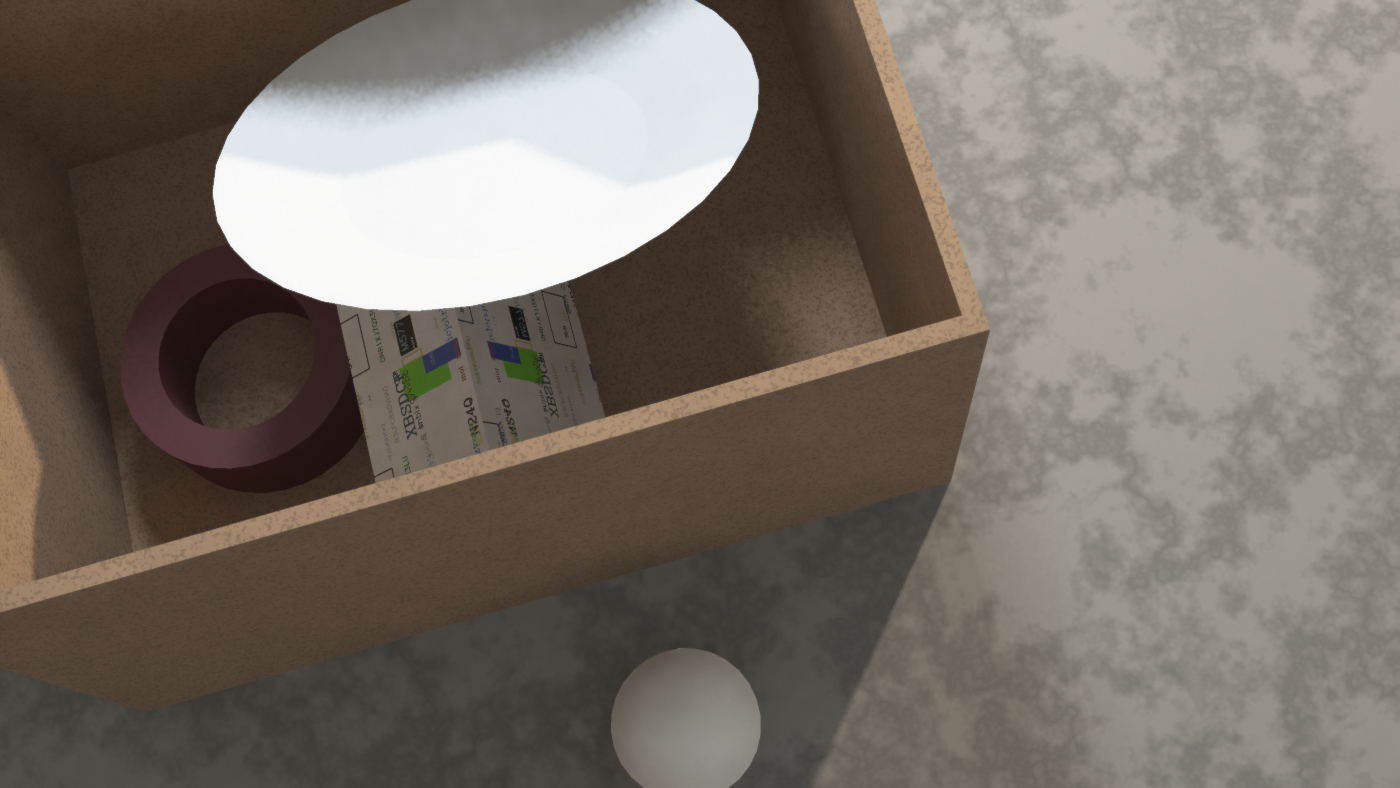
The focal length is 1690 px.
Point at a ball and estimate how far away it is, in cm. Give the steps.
Location: (686, 721)
Edges: (611, 718), (760, 718)
Apparent span = 760 − 611 = 149 px
Actual span ≈ 6.5 cm
Distance = focal length × actual span / apparent span = 1690 × 6.5 / 149 = 73.7 cm
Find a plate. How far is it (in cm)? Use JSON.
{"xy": [483, 147], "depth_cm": 72.6}
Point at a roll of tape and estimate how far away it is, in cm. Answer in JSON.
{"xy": [178, 354], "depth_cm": 82.9}
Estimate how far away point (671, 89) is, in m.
0.727
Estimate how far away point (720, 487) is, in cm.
70.5
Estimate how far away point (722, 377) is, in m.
0.832
